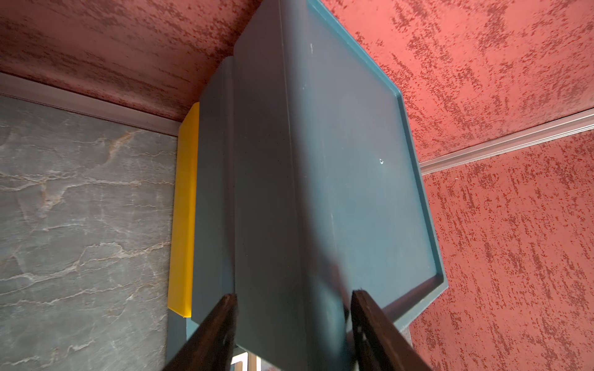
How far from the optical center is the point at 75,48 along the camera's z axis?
0.627ft

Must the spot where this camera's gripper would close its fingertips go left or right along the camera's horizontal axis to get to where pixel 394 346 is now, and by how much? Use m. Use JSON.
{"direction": "right", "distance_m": 0.030}

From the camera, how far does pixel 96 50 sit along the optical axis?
0.639ft

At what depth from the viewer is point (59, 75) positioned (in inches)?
8.48

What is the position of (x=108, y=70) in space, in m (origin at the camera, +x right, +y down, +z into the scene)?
(-0.194, -0.111, 0.216)

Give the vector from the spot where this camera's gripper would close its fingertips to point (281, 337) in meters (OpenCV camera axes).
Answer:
(-0.006, 0.011, -0.006)

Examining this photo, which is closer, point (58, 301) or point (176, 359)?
point (176, 359)

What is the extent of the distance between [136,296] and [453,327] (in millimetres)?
768

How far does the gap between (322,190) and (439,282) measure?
167mm

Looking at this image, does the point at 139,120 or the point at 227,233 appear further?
the point at 139,120

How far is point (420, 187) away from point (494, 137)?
1.706ft

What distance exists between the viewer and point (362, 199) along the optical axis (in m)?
0.127

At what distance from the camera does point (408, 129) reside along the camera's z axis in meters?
0.227

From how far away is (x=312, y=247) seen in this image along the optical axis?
0.086 meters

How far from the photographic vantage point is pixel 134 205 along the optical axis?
0.231 m

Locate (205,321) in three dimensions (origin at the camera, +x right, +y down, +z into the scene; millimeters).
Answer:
(-32, 47, 75)

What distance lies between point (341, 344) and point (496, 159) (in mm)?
717

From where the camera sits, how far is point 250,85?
141 millimetres

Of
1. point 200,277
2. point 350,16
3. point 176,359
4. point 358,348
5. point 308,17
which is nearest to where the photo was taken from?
point 176,359

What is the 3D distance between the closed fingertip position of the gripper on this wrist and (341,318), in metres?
0.022

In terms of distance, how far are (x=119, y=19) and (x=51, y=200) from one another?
16.3 centimetres

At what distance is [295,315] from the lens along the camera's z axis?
84 millimetres

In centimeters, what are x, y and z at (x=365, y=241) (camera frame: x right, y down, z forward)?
(4.0, 3.1, 11.8)

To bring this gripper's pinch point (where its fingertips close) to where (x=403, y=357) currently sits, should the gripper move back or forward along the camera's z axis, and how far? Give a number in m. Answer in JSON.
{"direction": "back", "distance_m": 0.036}

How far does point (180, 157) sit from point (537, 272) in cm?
78.1

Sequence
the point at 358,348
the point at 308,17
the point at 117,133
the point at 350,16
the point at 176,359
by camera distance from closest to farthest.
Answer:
the point at 176,359 < the point at 358,348 < the point at 308,17 < the point at 350,16 < the point at 117,133

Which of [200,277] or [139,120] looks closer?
[200,277]
